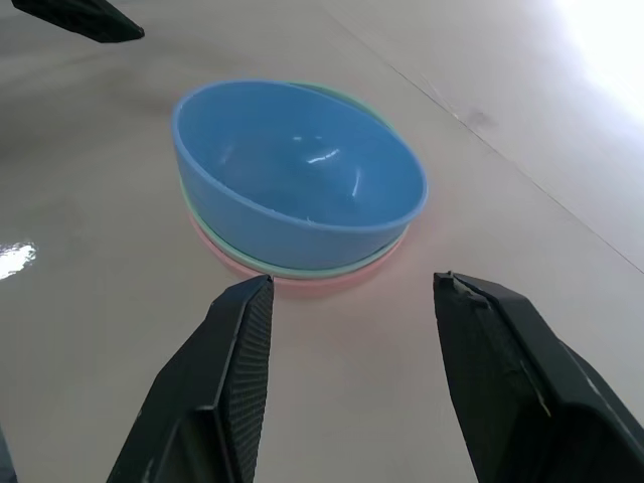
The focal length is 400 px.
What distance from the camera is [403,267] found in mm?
252

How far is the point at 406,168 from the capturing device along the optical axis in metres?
0.252

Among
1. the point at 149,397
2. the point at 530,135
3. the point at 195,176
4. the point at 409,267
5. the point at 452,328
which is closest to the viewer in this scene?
the point at 149,397

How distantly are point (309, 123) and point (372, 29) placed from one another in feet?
0.770

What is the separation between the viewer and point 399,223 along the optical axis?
7.96 inches

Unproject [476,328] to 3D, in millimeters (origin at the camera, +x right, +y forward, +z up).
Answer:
(29, 73, -16)

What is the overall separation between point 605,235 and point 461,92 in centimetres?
18.7

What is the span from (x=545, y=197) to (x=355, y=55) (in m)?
0.229

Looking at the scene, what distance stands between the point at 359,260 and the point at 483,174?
173mm

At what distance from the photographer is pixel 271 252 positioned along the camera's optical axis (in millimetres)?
202

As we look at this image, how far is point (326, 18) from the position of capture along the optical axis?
0.436 meters

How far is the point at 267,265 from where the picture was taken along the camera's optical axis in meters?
0.213

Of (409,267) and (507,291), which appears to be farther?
(409,267)

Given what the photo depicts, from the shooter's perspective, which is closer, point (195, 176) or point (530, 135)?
point (195, 176)

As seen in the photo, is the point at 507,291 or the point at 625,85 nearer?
the point at 507,291

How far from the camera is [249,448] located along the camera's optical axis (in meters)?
0.070

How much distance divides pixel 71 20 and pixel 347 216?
230 millimetres

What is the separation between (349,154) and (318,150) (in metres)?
0.022

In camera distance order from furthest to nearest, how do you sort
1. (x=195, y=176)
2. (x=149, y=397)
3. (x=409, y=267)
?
(x=409, y=267) > (x=195, y=176) > (x=149, y=397)

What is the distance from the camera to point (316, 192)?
275 mm

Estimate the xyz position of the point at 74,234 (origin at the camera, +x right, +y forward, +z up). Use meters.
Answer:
(-0.154, 0.250, 0.005)

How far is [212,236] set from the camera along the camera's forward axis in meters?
0.221

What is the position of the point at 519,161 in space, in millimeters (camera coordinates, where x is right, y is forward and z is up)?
(179, 349, 72)
